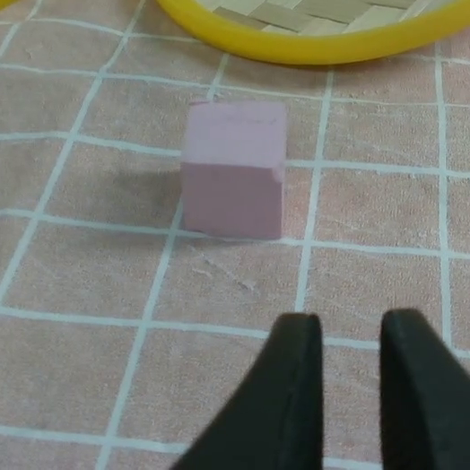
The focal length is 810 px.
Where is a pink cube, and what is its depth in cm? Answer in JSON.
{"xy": [236, 130], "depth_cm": 27.4}
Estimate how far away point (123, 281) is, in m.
0.269
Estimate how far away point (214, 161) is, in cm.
26.2
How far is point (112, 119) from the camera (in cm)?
32.7
